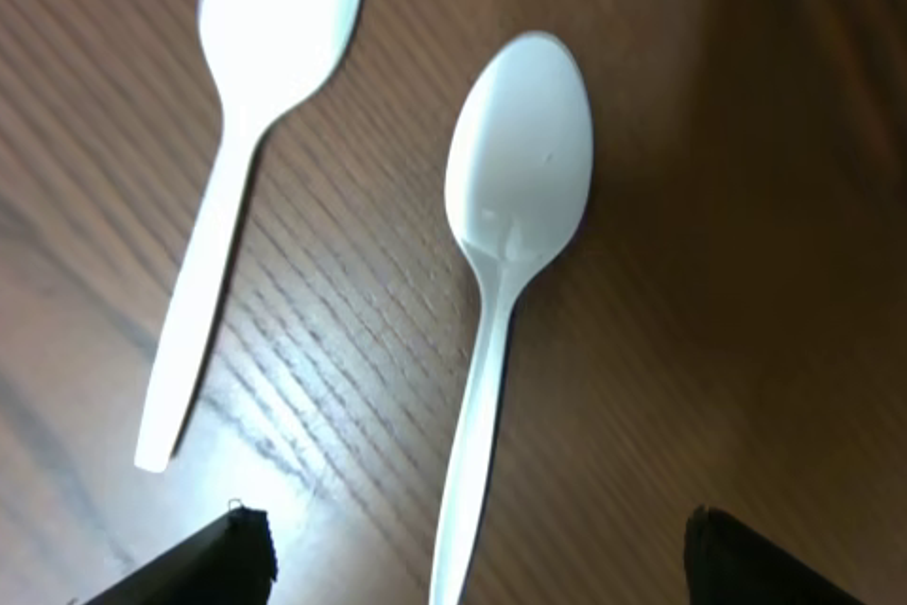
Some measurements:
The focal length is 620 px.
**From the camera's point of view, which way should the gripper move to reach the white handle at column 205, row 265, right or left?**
left

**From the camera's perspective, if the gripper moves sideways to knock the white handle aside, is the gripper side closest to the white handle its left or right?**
left

